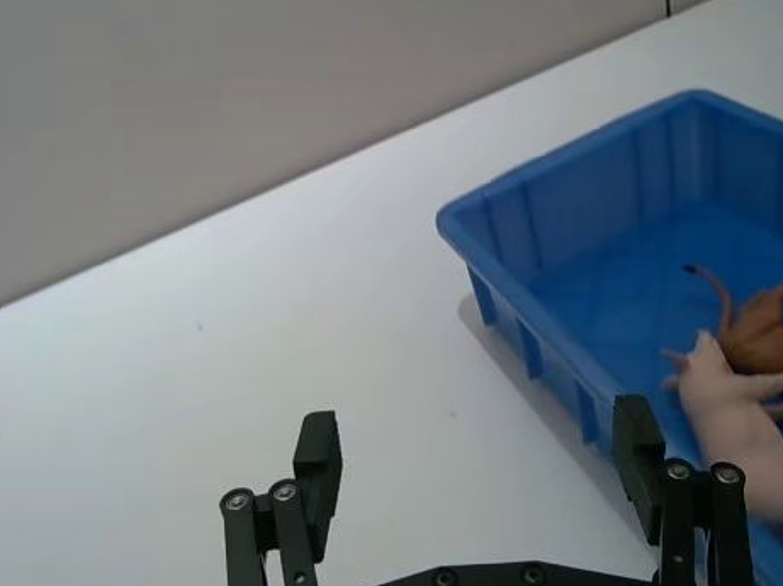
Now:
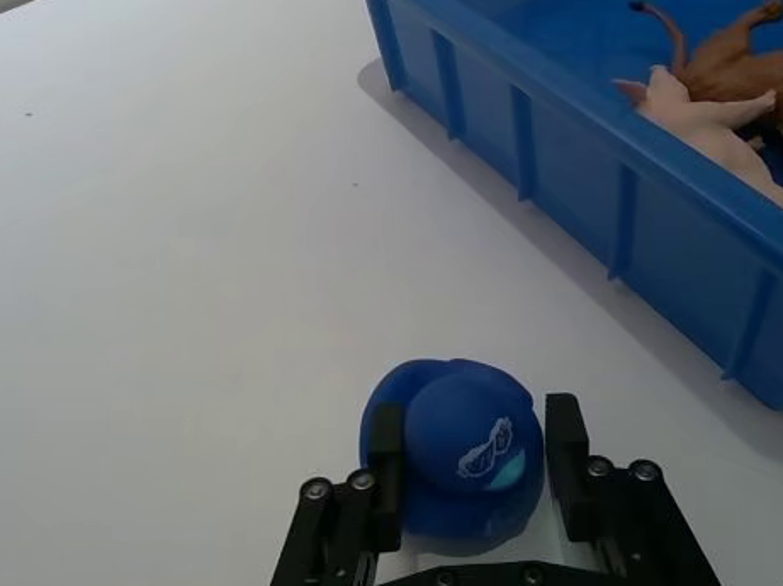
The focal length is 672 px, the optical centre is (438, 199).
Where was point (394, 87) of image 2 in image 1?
[487, 322]
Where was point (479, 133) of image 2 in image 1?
[553, 380]
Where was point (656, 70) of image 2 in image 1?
[701, 335]
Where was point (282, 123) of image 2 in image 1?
[396, 349]
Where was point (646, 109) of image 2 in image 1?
[687, 379]
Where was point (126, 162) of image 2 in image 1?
[273, 376]
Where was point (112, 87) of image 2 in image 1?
[265, 305]
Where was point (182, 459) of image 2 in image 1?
out of view
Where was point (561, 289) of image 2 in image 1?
[616, 531]
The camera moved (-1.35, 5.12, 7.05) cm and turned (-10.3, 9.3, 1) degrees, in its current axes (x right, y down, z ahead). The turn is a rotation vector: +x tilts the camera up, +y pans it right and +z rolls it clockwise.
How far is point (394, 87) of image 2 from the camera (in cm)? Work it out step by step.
In image 1: (487, 322)
Lens distortion: small
Without the rotation = (487, 322) rotated by (10.3, -9.3, -1) degrees = (379, 200)
Parallax in y = 200 - 87 = 113 px
Pixels from centre = 200 - 199 = 1 px
Depth = (focal length * move down - pixels from centre * move ahead) / parallax = (672 * 5.12 - 1 * 7.05) / 113 = (3440.64 - 7.05) / 113 = 3433.59 / 113 = 30.4 cm
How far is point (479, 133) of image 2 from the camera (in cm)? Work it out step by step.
In image 1: (553, 380)
Lens distortion: small
Without the rotation = (553, 380) rotated by (10.3, -9.3, -1) degrees = (443, 252)
Parallax in y = 252 - 133 = 119 px
Pixels from centre = 252 - 199 = 53 px
Depth = (focal length * move down - pixels from centre * move ahead) / parallax = (672 * 5.12 - 53 * 7.05) / 119 = (3440.64 - 373.65) / 119 = 3066.99 / 119 = 25.8 cm
